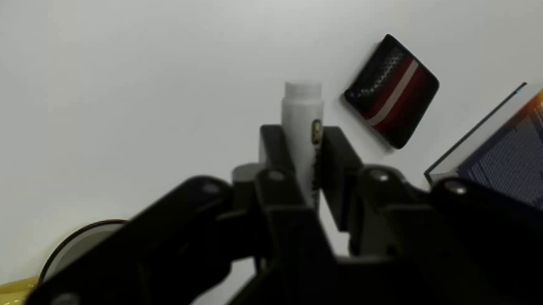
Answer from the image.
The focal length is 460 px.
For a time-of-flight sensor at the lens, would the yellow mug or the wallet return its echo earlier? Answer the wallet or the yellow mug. the yellow mug
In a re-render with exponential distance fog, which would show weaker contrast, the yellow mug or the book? the book
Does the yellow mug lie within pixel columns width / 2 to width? no
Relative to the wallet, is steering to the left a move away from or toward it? away from
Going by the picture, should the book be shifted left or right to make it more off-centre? right
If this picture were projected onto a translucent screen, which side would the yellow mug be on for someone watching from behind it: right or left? right
